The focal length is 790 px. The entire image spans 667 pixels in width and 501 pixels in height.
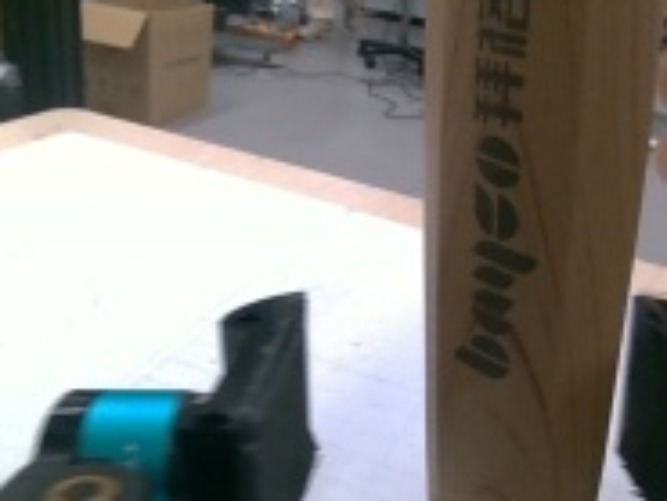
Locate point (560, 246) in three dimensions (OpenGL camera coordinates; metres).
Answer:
(0.024, 0.000, -0.082)

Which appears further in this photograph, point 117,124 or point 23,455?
point 117,124

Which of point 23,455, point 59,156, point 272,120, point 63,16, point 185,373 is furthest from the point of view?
point 272,120

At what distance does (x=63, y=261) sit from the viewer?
0.46 meters

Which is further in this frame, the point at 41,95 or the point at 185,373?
the point at 41,95

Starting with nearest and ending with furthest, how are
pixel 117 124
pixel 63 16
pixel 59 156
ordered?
pixel 59 156 → pixel 117 124 → pixel 63 16

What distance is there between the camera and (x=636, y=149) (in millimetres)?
81

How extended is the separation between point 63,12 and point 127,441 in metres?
1.44

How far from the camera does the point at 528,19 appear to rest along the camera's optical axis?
0.250 ft

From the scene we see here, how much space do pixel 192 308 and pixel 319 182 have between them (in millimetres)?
234

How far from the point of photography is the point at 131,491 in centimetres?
6.8

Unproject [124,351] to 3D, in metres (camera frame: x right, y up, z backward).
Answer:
(-0.100, -0.050, -0.385)

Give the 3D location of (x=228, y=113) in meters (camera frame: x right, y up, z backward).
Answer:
(-0.366, 0.483, -2.894)

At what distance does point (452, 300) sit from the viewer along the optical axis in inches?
3.54

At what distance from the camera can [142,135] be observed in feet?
2.27

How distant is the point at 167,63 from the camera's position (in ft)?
8.82

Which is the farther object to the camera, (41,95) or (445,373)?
(41,95)

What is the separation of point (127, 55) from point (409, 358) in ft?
7.82

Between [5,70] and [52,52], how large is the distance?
1.23 metres

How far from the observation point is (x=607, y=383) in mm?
89

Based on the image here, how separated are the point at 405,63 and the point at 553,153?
3.92m

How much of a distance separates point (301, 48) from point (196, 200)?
3.58 metres

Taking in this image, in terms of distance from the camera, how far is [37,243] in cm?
48.0
